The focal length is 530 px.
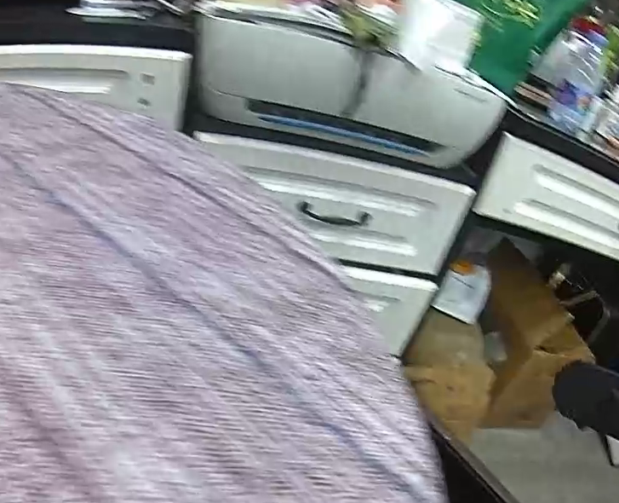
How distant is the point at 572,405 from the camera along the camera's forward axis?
0.145m

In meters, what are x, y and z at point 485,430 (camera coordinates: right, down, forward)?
(0.457, 0.424, 1.213)

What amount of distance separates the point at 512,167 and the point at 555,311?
1.558ft

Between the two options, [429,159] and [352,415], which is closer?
[352,415]

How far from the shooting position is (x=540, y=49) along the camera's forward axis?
0.763m

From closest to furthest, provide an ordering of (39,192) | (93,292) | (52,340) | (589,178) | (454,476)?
(52,340), (93,292), (39,192), (454,476), (589,178)

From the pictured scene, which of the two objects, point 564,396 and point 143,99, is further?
point 143,99

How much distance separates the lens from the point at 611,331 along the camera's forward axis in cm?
120.1

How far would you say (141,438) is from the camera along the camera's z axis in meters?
0.153

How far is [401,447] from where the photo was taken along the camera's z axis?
182 millimetres

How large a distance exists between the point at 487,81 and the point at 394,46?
0.257m

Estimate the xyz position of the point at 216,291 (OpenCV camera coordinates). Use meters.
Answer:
(-0.041, 0.017, 0.229)

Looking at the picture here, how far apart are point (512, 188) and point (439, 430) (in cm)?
51.6

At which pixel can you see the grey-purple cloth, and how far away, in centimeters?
(24, 359), 16.6 centimeters

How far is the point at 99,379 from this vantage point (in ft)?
0.551

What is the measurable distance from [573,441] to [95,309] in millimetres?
1470

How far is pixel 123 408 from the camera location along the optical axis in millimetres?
161

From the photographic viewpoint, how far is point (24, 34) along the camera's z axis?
1.794 ft
